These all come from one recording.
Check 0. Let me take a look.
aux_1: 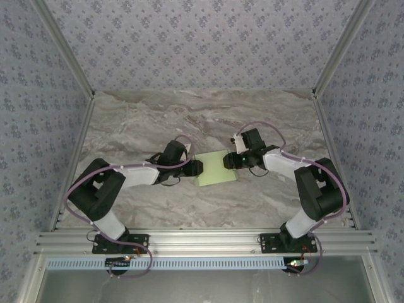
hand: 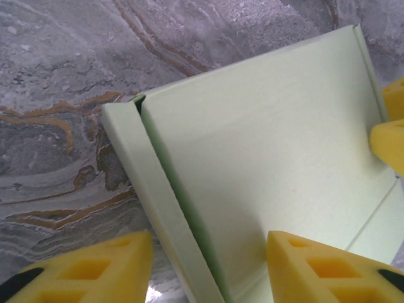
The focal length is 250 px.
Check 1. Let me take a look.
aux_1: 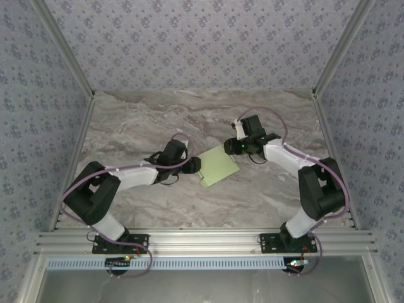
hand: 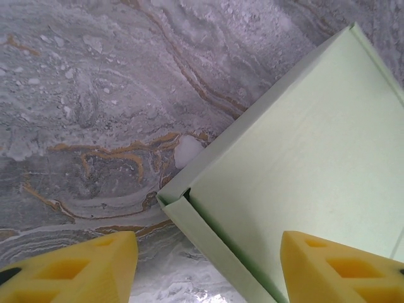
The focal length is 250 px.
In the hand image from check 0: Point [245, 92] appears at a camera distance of 3.6 inches.
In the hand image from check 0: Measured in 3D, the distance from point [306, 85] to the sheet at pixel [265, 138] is 1.5 inches.
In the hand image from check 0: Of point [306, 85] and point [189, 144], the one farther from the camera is point [306, 85].
